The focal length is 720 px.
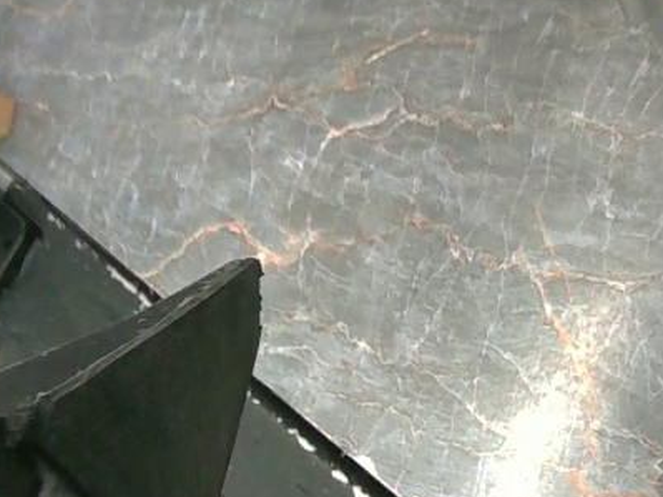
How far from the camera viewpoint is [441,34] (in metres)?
0.316

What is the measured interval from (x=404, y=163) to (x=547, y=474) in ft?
0.456

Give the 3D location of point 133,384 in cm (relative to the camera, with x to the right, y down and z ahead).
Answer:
(-2.5, 1.7, 10.0)

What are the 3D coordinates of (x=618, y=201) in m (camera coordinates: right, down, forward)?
(0.104, -0.016, 0.246)

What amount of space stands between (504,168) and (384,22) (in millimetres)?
107

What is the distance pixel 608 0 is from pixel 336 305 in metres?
0.169

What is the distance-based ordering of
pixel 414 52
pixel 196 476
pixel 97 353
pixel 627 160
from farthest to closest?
pixel 414 52, pixel 627 160, pixel 196 476, pixel 97 353

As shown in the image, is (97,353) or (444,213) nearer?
(97,353)

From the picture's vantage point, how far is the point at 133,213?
40.7 centimetres

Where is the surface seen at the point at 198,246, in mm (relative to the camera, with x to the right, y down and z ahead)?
(-62, -2, 370)

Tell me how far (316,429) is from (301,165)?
0.395 feet

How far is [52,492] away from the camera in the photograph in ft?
0.275

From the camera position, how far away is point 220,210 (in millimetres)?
368

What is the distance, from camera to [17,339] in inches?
16.74

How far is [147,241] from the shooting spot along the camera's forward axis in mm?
393

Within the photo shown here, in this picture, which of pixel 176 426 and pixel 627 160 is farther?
pixel 627 160

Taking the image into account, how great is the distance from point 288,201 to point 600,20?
0.162m

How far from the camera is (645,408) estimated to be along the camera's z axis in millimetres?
223

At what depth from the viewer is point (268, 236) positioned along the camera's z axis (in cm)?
34.4

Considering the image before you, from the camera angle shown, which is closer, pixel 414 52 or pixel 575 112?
pixel 575 112

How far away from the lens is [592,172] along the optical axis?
25.5 centimetres

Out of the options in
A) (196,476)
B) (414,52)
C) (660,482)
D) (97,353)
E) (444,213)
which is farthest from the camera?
(414,52)

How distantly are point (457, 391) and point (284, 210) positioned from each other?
0.408 feet
